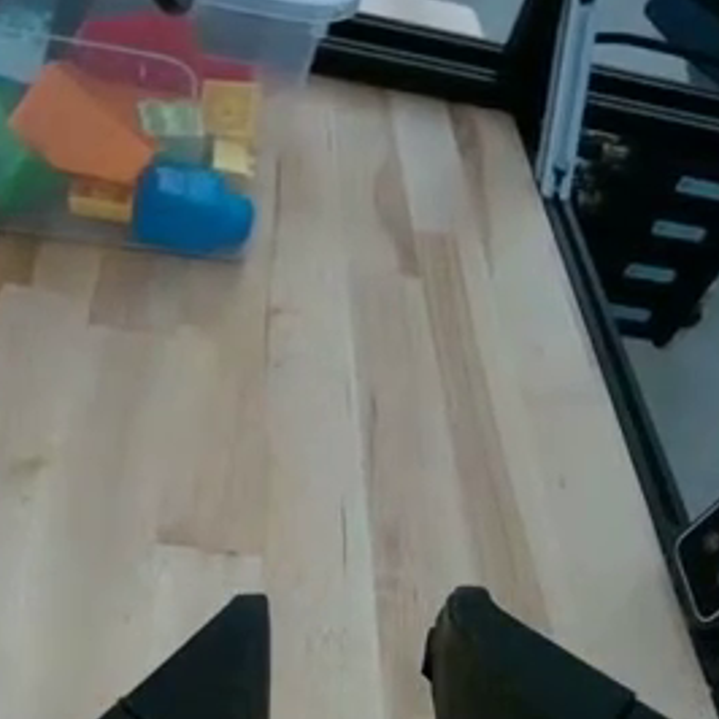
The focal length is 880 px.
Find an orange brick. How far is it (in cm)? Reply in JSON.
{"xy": [74, 125], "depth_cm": 40.9}
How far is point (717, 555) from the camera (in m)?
0.362
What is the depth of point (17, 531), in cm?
34.0
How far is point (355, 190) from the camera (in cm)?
54.6
